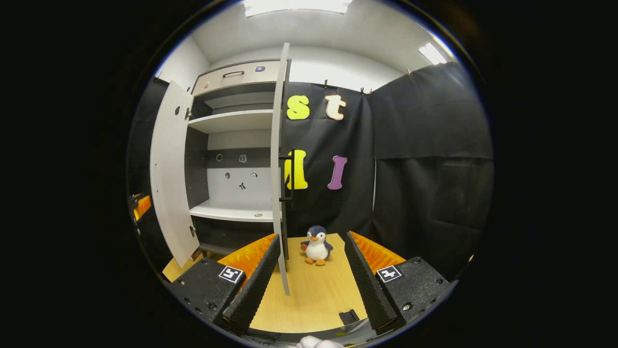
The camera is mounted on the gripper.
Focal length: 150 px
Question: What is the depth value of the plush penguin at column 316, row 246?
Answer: 66 cm.

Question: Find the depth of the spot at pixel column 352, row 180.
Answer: 125 cm.

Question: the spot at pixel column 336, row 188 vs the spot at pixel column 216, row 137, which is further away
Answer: The spot at pixel column 336, row 188.

